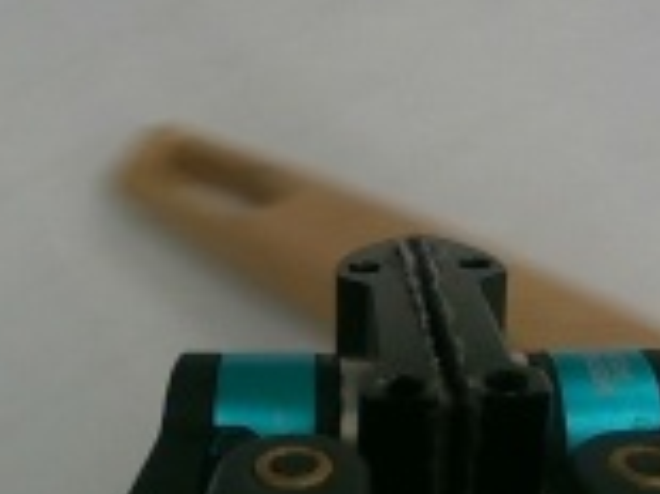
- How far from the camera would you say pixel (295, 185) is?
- 15.6 centimetres.
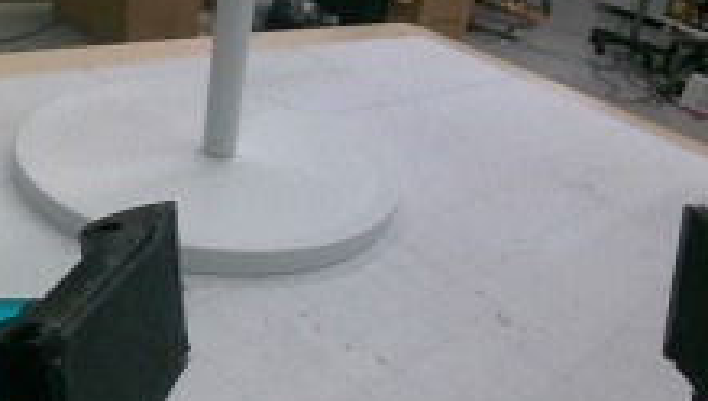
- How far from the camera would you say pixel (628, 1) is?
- 380.2 centimetres.
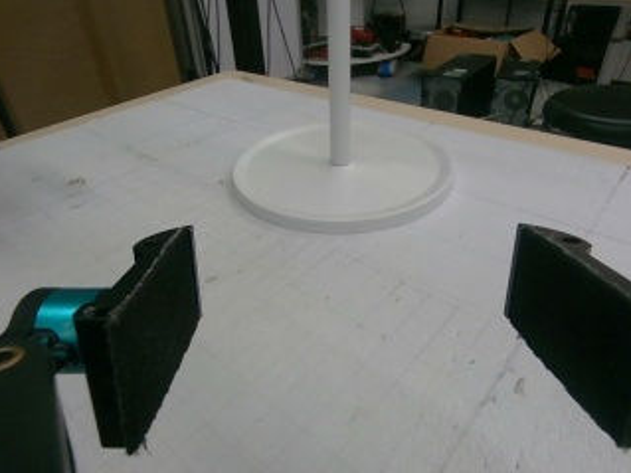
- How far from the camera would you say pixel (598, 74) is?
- 198.9 centimetres.
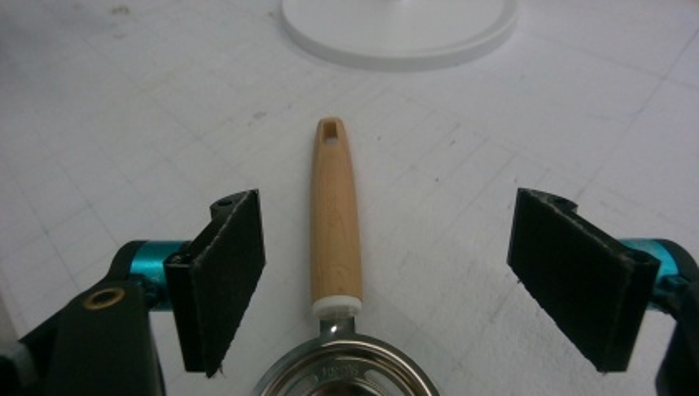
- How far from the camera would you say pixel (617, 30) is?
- 28.6 centimetres.
